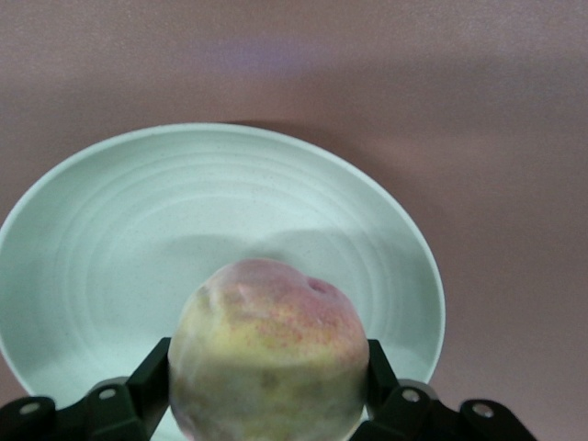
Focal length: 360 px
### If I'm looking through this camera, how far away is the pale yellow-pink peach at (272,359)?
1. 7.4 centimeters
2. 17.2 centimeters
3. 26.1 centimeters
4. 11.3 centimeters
4

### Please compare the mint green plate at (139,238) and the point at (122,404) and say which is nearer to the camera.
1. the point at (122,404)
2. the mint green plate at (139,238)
1

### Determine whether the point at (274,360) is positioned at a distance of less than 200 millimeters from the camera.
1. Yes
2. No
1

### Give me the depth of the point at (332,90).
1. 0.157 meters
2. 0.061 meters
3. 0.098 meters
1

